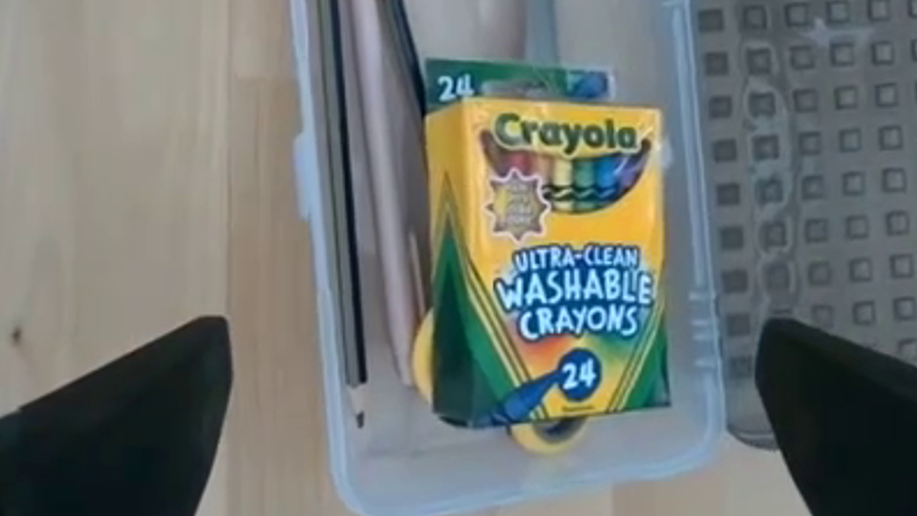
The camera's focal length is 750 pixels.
fingertip-to-crayon box seen at (543, 255) distance: 0.111 m.
